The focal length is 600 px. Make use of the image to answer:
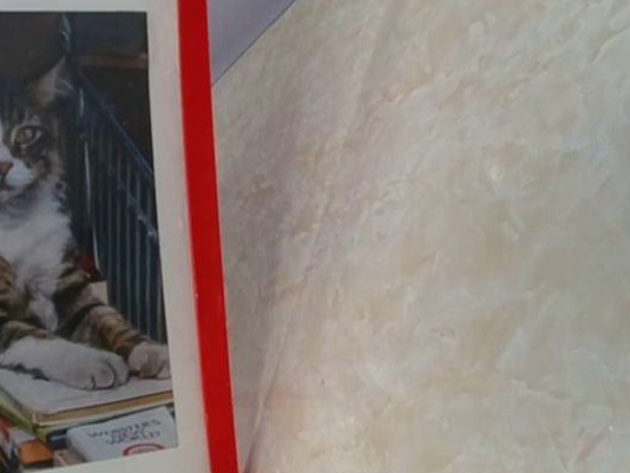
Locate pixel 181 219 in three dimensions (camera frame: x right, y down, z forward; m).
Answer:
(-0.088, -0.011, 0.392)

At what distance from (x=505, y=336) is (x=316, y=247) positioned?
0.19 m

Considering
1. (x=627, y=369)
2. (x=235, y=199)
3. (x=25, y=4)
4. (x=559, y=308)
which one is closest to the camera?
(x=627, y=369)

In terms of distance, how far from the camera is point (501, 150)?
0.32 m

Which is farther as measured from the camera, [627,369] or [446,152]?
[446,152]

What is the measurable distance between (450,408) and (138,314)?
0.21 metres

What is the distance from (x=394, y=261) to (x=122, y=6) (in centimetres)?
24.1

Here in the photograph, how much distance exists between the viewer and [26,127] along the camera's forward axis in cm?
34.9

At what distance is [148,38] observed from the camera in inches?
14.84

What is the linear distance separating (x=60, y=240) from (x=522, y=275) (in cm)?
27.3

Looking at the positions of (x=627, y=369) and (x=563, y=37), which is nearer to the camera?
(x=627, y=369)

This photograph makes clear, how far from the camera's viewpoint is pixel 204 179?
396 mm

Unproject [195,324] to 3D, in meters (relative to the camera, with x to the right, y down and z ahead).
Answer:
(-0.081, 0.060, 0.399)

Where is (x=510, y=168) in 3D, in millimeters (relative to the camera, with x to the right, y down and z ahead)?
(105, -37, 315)

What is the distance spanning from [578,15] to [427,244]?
15.5cm

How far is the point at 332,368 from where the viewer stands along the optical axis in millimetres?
393

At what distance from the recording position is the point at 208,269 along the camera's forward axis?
1.311ft

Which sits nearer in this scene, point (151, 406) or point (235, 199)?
point (151, 406)

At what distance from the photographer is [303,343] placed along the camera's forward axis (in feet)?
1.41

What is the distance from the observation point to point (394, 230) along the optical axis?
0.38 metres

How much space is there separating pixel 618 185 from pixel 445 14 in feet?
0.65

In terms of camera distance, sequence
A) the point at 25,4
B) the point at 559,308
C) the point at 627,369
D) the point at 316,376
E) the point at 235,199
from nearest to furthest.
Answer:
the point at 627,369 → the point at 559,308 → the point at 25,4 → the point at 316,376 → the point at 235,199

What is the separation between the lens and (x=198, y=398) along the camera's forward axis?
0.40 metres
